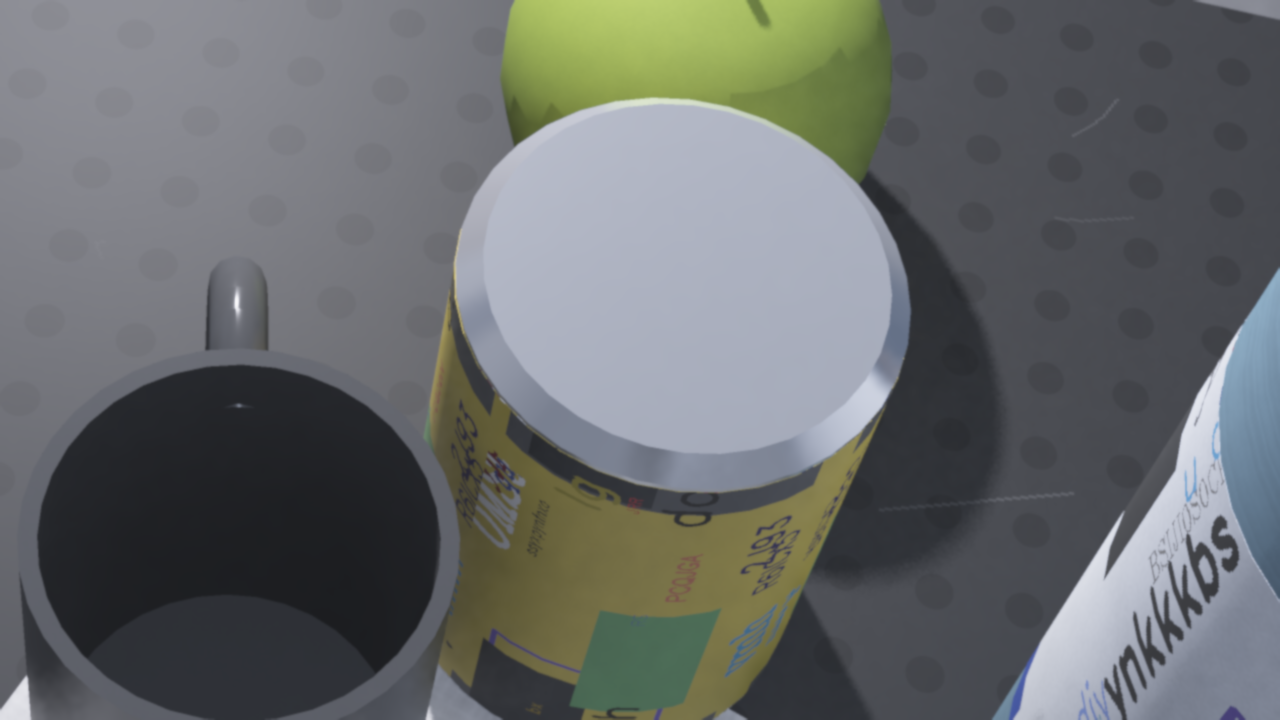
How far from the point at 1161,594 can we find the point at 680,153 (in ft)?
0.35

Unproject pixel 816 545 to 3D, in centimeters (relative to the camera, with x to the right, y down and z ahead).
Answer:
(3.0, 3.2, 48.7)

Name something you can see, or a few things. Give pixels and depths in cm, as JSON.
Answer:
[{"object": "can", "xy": [653, 405], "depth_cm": 43.8}]

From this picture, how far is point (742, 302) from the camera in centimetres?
45.1

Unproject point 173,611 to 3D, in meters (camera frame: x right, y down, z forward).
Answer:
(-0.086, 0.046, 0.524)

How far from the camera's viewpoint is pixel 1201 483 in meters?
0.40

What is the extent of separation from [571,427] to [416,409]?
12.7 cm

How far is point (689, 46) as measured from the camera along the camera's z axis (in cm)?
52.9

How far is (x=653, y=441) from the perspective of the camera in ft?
1.43

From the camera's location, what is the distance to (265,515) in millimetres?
500

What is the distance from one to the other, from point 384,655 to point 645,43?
0.404 feet

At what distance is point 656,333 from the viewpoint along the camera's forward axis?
0.45 meters

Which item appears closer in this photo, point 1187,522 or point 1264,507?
point 1264,507

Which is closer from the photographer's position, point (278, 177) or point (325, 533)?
point (325, 533)

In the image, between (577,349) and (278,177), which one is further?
(278,177)

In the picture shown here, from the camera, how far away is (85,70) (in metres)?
0.59

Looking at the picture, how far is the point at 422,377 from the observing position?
0.56 metres

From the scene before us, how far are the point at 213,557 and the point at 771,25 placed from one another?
143mm
